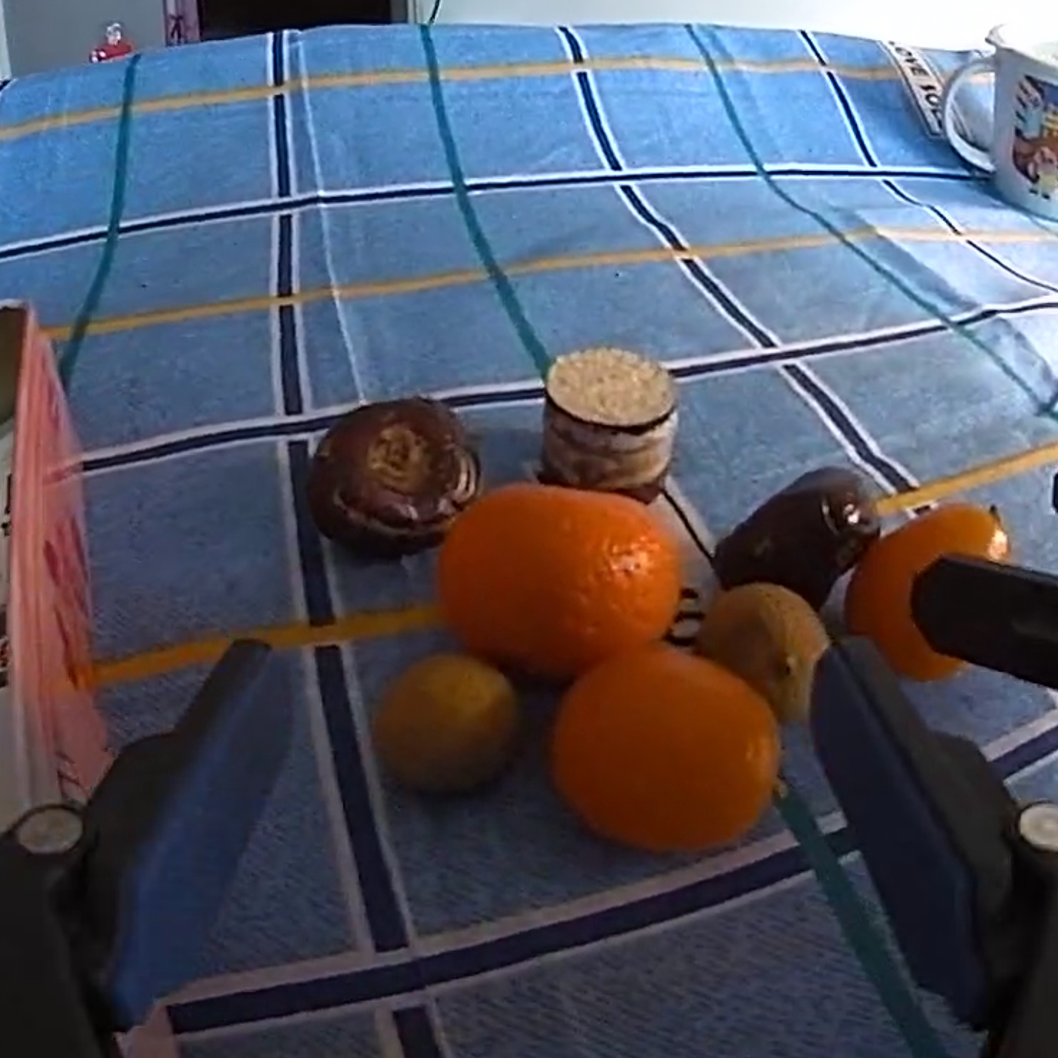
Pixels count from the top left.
Which way, right or left, would the dark purple fruit located at (800, 533) travel in the picture if someone kicked it straight at the cake-like cylinder located at (610, 424)?
Left
If the robot shifts sideways to the camera's left, does it go toward or away from the dark purple fruit located at (800, 533)?
Away from
